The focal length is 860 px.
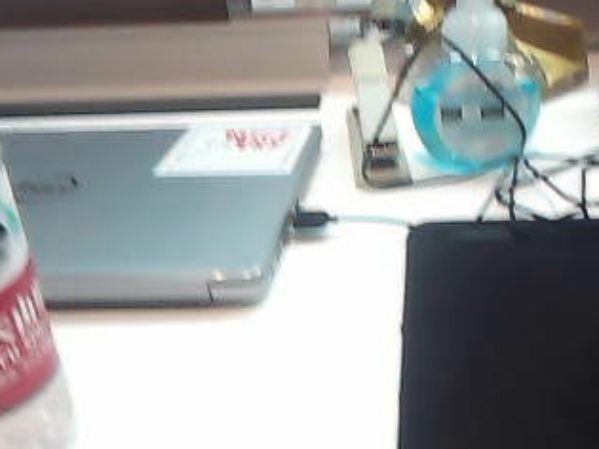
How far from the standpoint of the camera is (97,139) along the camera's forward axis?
0.65m

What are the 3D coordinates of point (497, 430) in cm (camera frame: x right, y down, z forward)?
(8.0, 8.3, 34.3)

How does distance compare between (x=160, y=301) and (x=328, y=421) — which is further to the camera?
(x=160, y=301)

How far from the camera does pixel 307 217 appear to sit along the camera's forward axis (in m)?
0.51

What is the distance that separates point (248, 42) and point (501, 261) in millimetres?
411

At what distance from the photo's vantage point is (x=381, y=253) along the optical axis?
0.49 m

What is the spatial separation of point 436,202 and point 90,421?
25.8 centimetres

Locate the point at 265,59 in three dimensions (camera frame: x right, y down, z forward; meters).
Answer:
(-0.031, -0.151, 0.800)

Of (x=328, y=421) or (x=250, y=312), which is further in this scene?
(x=250, y=312)

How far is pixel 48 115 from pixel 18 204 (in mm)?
263

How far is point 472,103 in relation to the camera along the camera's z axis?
0.56 metres

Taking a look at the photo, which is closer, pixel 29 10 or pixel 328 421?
pixel 328 421

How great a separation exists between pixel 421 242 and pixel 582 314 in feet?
0.37

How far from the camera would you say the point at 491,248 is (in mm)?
478

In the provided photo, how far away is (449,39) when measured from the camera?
22.25 inches

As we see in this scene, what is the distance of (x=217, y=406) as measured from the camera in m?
0.38

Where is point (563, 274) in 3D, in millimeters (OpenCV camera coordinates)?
(139, 27, 445)

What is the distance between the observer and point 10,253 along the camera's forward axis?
324 millimetres

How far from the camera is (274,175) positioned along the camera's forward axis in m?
0.56

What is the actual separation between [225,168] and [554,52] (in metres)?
0.31

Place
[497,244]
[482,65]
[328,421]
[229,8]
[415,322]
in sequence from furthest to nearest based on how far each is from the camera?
1. [229,8]
2. [482,65]
3. [497,244]
4. [415,322]
5. [328,421]

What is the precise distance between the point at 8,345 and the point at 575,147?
1.387 ft

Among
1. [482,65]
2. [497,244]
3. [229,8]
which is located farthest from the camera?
[229,8]
